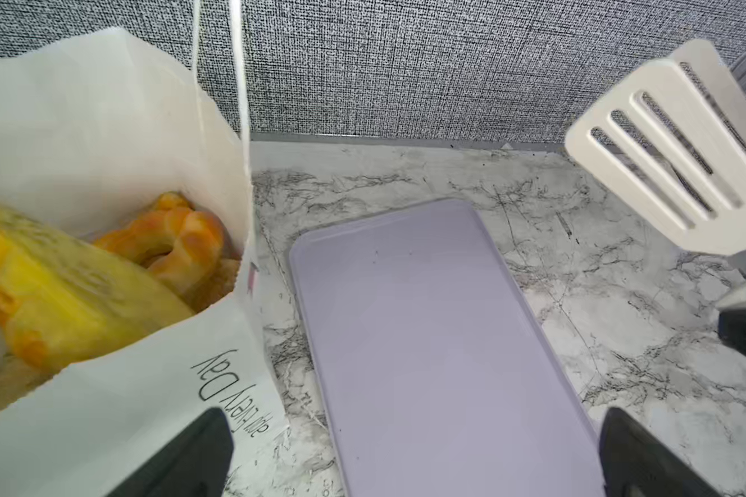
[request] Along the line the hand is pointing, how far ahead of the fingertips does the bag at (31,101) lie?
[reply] 171 millimetres
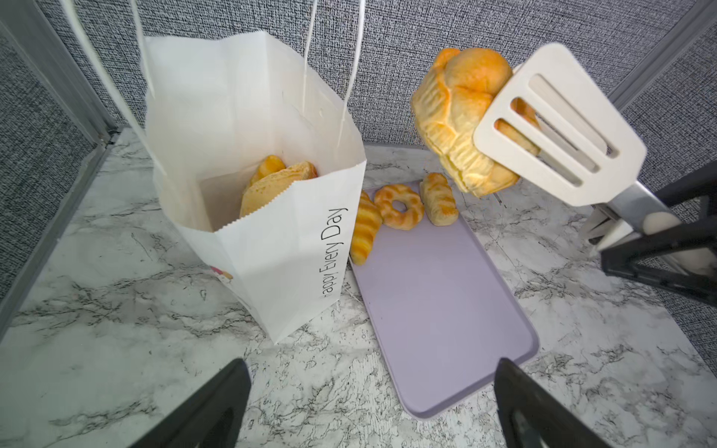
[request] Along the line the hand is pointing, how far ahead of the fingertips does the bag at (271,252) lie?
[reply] 106 millimetres
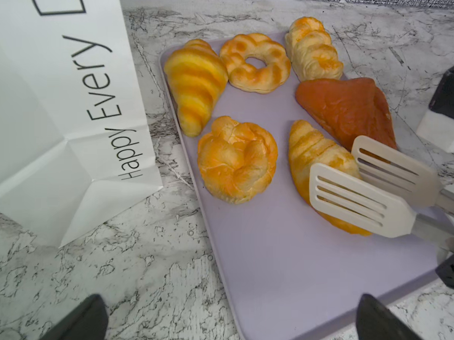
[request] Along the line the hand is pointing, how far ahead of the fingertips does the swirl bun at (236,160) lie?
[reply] 166 millimetres
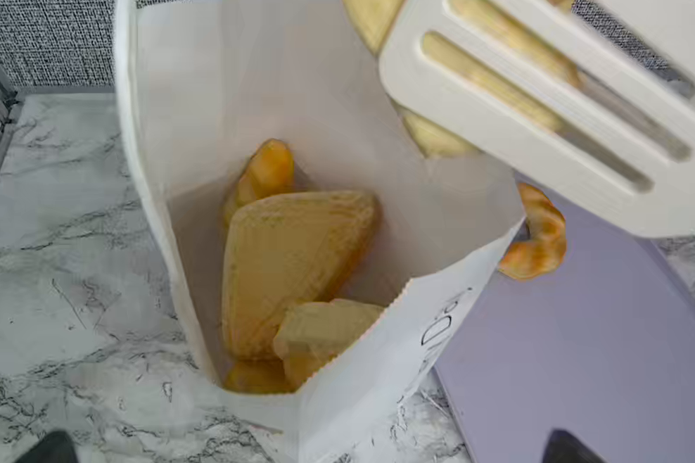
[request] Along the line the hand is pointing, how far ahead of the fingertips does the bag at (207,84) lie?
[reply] 240 millimetres
